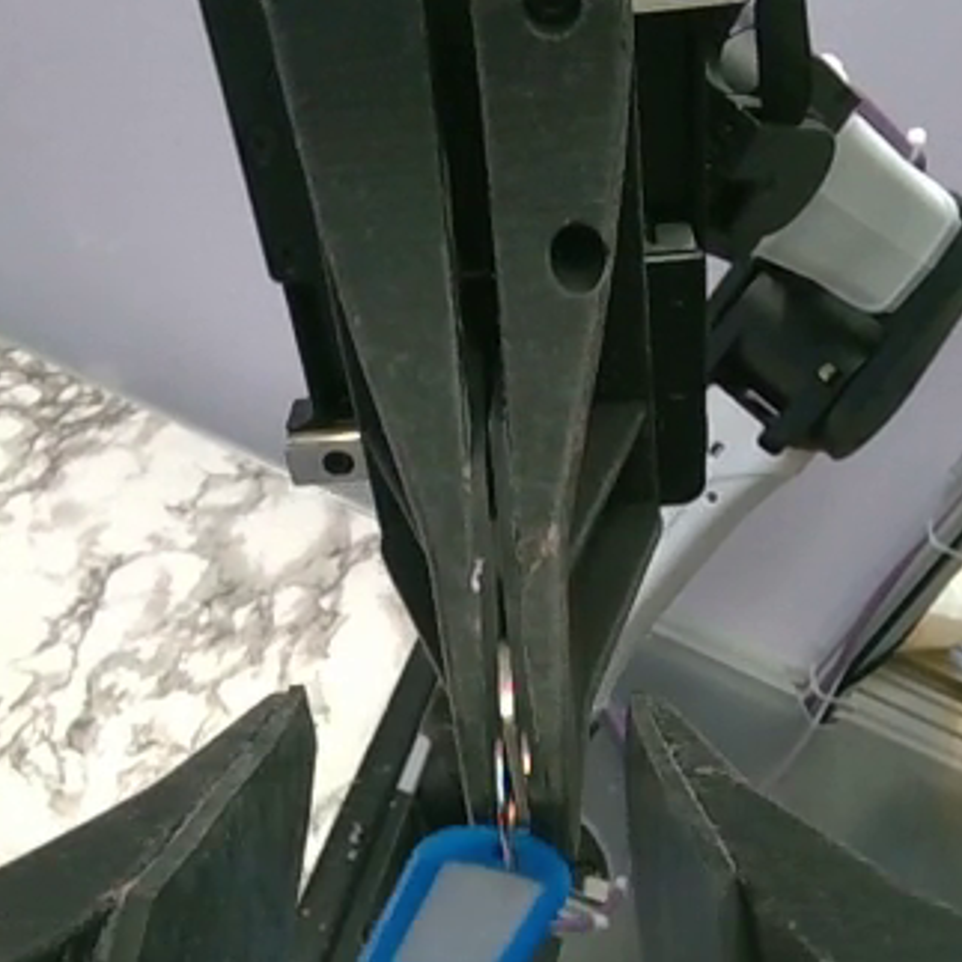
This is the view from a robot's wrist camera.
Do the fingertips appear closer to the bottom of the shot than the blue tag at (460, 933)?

no

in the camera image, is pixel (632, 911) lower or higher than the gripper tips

lower

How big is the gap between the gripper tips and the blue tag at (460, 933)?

3.2 centimeters

